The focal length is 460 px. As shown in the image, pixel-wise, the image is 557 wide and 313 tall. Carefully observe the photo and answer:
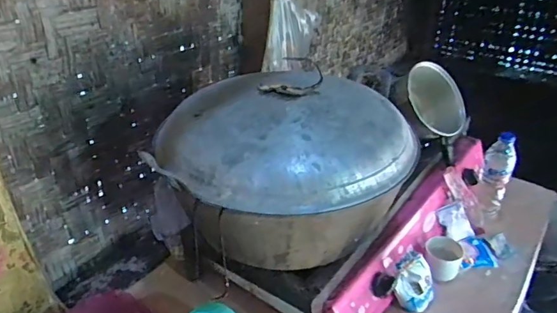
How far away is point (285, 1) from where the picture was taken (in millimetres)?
1199

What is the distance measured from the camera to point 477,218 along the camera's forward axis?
1.095m

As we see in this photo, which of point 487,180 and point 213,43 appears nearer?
point 487,180

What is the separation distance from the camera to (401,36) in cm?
242.8

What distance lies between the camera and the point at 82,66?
0.924 metres

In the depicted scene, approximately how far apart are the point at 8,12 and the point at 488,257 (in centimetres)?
104.5

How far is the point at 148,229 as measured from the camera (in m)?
1.157

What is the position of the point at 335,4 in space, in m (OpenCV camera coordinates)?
(0.200, -0.539, 1.635)

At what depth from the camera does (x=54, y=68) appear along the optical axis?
876mm

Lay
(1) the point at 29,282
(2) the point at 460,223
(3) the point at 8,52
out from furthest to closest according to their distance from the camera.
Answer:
1. (2) the point at 460,223
2. (1) the point at 29,282
3. (3) the point at 8,52

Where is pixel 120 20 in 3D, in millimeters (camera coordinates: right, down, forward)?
(-326, -280, 954)

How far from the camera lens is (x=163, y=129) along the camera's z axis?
31.74 inches

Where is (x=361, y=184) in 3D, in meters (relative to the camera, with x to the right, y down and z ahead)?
(0.122, 0.042, 0.675)

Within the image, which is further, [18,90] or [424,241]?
[424,241]

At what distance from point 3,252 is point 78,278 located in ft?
0.916

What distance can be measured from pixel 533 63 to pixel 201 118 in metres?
2.007

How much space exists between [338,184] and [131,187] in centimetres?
64.5

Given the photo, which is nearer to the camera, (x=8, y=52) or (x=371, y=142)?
(x=371, y=142)

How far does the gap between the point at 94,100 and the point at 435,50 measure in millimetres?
2050

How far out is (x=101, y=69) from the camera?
37.88 inches

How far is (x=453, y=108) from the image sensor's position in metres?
1.201

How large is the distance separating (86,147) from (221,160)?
0.459m

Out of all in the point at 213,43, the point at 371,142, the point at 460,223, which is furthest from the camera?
the point at 213,43
